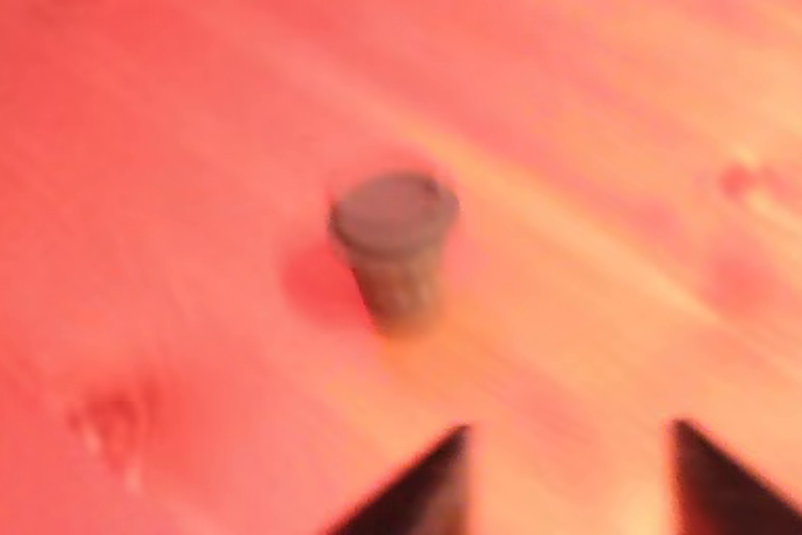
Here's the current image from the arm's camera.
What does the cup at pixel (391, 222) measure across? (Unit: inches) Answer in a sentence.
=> The breadth of the cup at pixel (391, 222) is about 1.2in.
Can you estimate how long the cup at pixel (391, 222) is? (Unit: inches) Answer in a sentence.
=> The true length of the cup at pixel (391, 222), not its pixel size, is 1.7in.
